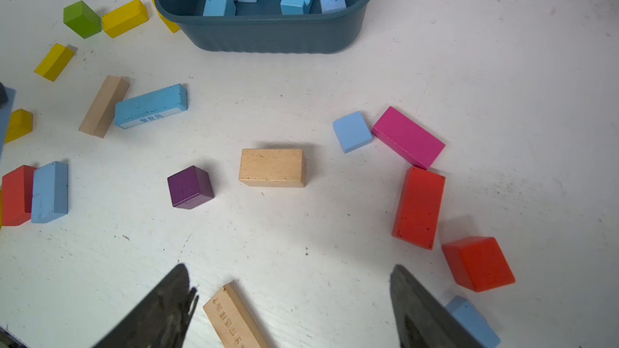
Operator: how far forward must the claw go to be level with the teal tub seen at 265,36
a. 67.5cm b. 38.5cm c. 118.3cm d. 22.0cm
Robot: d.
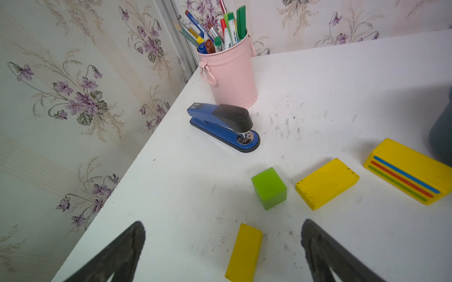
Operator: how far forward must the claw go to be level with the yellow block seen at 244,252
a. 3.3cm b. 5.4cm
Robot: a.
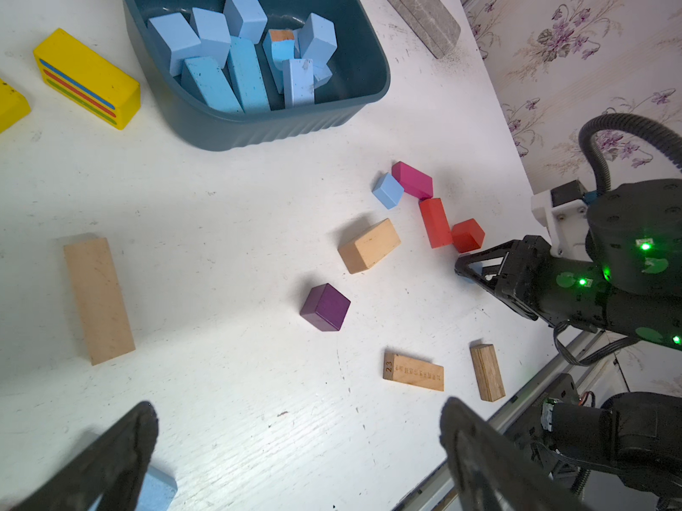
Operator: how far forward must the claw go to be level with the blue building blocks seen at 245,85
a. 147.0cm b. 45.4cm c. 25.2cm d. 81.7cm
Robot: c.
